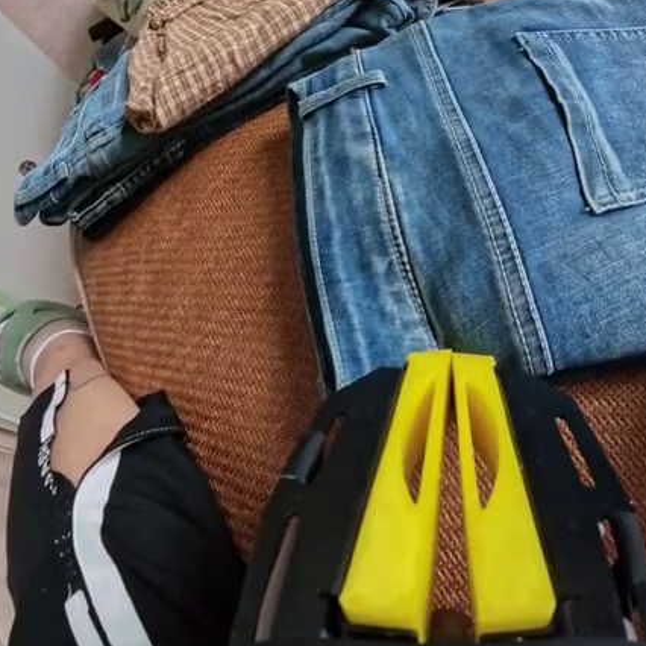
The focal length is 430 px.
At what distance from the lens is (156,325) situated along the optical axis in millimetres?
517

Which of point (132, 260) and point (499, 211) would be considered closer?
point (499, 211)

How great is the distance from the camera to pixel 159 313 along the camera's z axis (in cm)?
52.1

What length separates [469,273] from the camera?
0.969 ft

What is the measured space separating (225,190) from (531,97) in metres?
0.367

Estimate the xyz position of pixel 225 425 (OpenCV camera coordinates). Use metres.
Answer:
(-0.098, 0.096, 0.410)

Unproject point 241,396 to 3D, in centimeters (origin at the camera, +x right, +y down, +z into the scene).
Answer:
(-7.9, 6.8, 40.9)

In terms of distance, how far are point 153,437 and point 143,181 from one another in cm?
38.9

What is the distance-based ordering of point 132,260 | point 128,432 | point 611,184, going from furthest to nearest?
1. point 132,260
2. point 128,432
3. point 611,184

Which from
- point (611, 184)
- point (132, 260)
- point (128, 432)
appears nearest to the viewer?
point (611, 184)

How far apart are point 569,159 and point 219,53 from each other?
44.4 centimetres

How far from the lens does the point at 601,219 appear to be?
26.3 cm

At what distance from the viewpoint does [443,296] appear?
30.6cm

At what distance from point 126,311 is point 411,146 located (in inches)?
16.60

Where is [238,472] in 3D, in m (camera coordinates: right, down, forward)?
(-0.083, 0.135, 0.388)

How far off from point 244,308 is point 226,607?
0.279 m

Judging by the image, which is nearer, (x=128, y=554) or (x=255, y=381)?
(x=128, y=554)

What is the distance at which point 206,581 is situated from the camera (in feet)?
1.049

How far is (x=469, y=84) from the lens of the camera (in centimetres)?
35.8

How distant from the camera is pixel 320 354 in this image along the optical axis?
13.28 inches

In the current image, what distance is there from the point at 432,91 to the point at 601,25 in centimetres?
20.5

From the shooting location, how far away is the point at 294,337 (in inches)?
15.89

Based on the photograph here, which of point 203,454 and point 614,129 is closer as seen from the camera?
point 614,129
